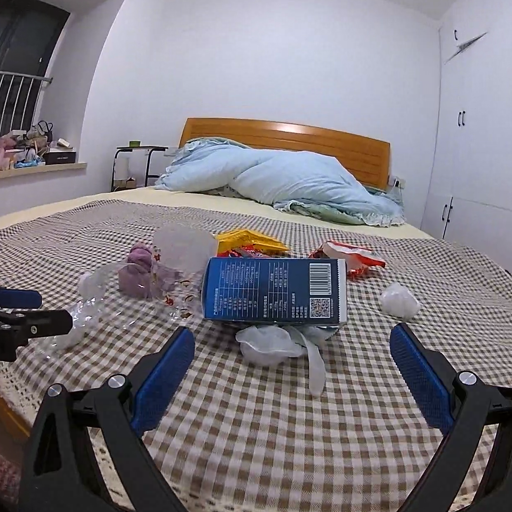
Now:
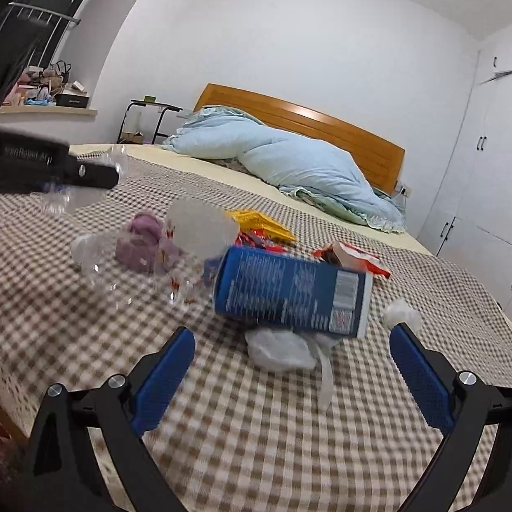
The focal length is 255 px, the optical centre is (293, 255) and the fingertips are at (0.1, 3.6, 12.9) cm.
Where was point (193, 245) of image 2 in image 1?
[180, 263]
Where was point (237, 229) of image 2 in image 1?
[216, 243]
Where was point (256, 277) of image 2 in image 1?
[236, 282]
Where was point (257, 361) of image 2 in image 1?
[249, 357]
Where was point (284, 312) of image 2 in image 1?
[265, 308]
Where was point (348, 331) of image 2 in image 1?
[328, 315]
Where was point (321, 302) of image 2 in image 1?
[298, 294]
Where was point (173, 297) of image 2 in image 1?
[172, 315]
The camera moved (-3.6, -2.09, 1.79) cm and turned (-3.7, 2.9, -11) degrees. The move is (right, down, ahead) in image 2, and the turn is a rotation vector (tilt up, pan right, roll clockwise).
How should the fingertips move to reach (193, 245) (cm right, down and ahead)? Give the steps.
Same point in image 1: (180, 263)
Lens distortion: too large to triangulate
Depth by eye ≈ 20.2 cm
Right of the camera ≈ -8.3 cm
Down from the camera ≈ -0.8 cm
From the fingertips = (right, down, depth) - fingertips = (-8.3, -0.8, 20.2) - (0.1, 3.6, 12.9) = (-8.4, -4.4, 7.3) cm
Is that point where the fingertips would close? no
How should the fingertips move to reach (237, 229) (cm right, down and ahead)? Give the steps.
Same point in image 1: (216, 243)
Lens distortion: too large to triangulate
Depth by eye ≈ 22.7 cm
Right of the camera = (x - centre x) · depth / focal length = (237 - 293) · 22.7 / 255 = -5.0 cm
Down from the camera = (y - centre y) · depth / focal length = (229 - 255) · 22.7 / 255 = -2.3 cm
From the fingertips = (right, down, depth) - fingertips = (-5.0, -2.3, 22.7) - (0.1, 3.6, 12.9) = (-5.1, -5.9, 9.8) cm
Is that point where the fingertips would close? no
